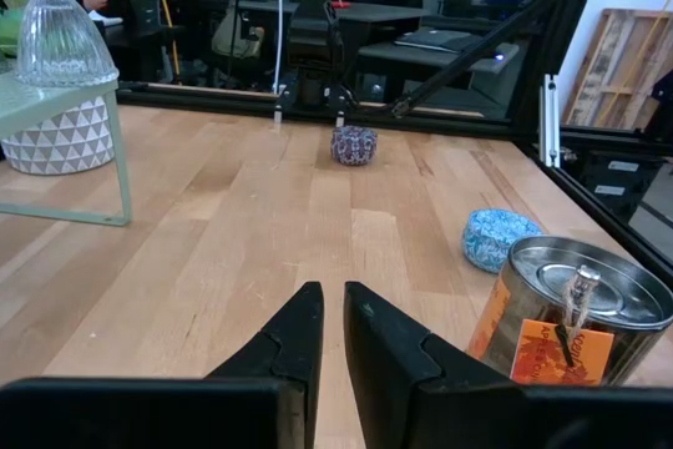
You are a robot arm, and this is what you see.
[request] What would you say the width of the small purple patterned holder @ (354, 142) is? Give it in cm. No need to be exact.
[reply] 6
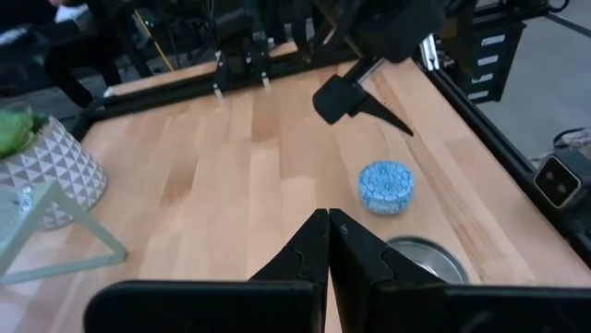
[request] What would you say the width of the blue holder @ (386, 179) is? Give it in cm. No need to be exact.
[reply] 6
